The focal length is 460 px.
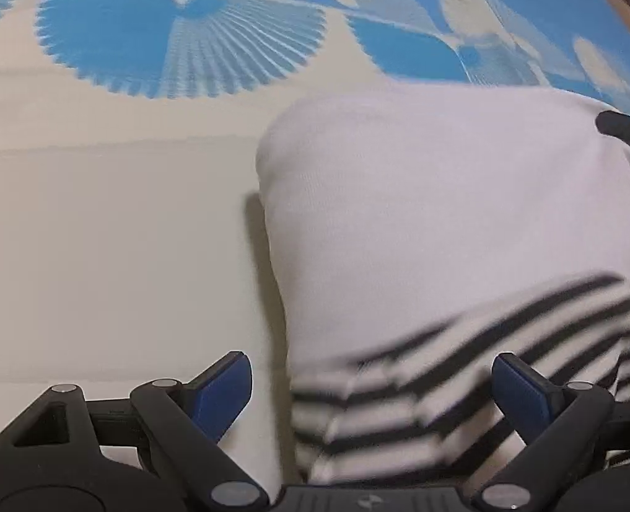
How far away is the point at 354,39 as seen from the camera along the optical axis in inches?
16.05

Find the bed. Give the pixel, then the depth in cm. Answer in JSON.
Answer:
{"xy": [75, 219], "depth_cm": 23.3}

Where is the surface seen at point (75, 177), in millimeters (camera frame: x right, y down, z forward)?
(-144, -45, 245)

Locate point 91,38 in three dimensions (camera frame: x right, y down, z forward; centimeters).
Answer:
(-18.1, -16.7, 30.3)

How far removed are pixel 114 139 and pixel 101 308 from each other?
113 mm

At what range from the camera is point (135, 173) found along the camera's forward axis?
0.852 ft

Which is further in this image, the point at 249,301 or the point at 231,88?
the point at 231,88

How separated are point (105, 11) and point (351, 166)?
289 millimetres

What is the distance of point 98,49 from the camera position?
30.0cm

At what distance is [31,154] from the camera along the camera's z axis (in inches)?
9.50

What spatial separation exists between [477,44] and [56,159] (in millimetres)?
468

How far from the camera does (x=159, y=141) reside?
0.278 m

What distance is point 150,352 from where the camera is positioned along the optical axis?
21.3 cm

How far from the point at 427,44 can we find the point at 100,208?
0.375 m

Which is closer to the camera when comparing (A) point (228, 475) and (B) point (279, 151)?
(A) point (228, 475)

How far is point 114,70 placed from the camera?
0.295 m

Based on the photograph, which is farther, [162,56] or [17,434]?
[162,56]

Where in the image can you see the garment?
(447, 219)

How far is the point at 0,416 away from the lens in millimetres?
171
